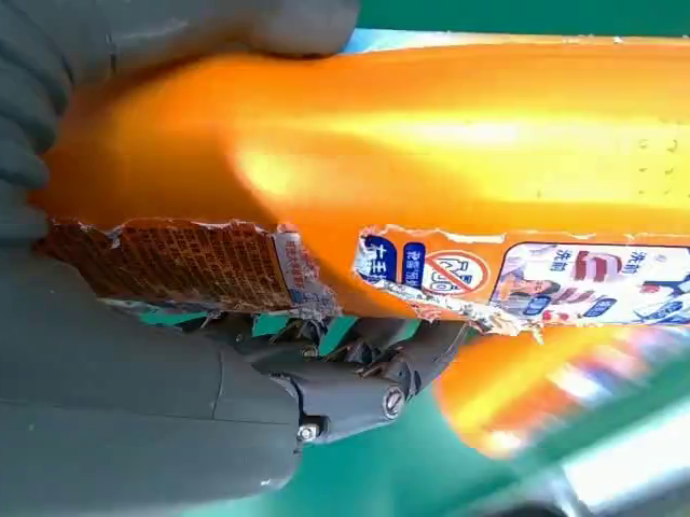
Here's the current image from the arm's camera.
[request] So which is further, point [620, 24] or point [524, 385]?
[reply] Looks like point [524, 385].
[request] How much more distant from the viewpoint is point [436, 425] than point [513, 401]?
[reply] Roughly 13.8 cm farther from the camera.
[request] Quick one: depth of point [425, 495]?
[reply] Roughly 57.8 cm from the viewpoint.
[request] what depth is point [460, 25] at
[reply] Point [460, 25] sits about 20.2 cm away.
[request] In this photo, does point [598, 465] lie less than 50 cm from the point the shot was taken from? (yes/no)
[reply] no
